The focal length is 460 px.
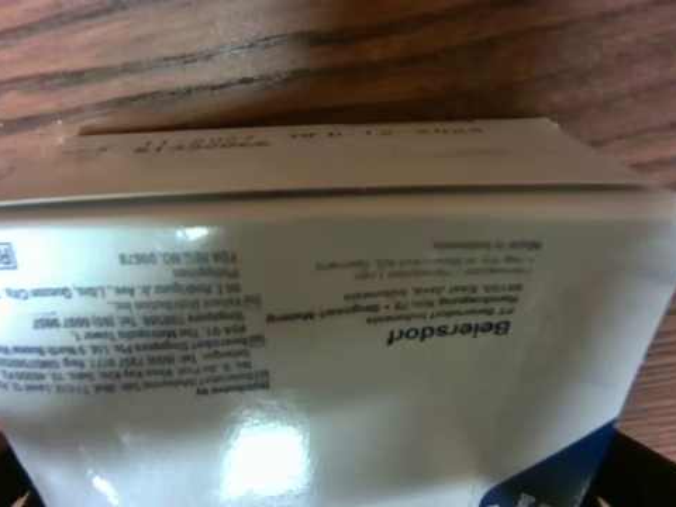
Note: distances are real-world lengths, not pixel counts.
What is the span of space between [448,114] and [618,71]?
0.083 feet

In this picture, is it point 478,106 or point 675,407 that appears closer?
point 478,106

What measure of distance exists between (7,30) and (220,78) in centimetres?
3.4

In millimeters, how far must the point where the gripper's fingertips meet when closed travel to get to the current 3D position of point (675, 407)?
84

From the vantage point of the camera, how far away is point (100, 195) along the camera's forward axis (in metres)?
0.047

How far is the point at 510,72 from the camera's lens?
7.1cm

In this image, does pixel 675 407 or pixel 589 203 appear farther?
pixel 675 407

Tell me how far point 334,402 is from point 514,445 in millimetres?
26

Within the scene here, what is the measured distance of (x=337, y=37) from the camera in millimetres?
68

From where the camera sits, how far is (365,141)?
64mm

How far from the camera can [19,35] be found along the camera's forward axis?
0.067 metres

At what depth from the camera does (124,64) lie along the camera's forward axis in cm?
7.0

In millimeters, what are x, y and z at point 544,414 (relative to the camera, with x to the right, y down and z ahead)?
(26, 20, 59)

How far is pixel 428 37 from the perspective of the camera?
0.069 metres

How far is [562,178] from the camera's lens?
0.159 feet

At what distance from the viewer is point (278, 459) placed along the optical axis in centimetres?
6.1

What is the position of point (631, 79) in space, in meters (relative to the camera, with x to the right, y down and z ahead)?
(0.044, -0.026, 0.072)

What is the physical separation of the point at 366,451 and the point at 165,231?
0.040 m

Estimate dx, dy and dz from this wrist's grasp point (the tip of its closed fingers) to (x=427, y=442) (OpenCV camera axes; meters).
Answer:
(0.019, -0.009, -0.032)

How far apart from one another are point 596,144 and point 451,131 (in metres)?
0.027

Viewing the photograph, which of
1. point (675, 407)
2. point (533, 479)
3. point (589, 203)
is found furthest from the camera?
point (675, 407)

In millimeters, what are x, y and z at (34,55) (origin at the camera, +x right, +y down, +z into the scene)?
(-48, -32, 69)

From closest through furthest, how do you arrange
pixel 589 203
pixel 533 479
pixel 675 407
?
pixel 589 203, pixel 533 479, pixel 675 407

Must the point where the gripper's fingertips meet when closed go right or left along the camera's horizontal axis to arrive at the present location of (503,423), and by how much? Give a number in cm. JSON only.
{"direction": "right", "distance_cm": 2.8}

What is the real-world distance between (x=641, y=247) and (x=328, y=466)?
4.6cm

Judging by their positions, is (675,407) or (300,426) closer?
(300,426)
